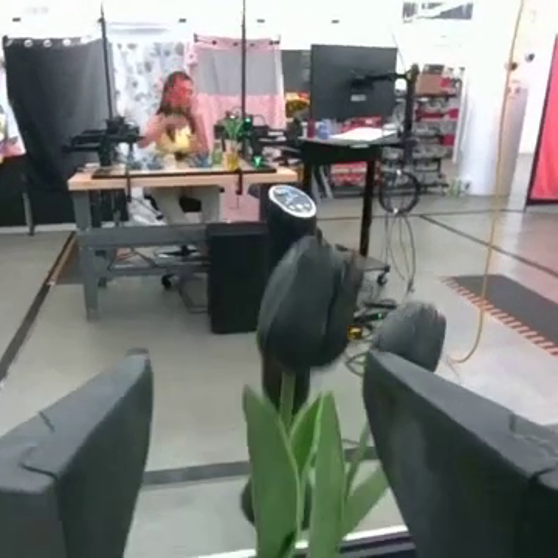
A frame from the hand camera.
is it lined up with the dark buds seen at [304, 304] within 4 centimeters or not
yes
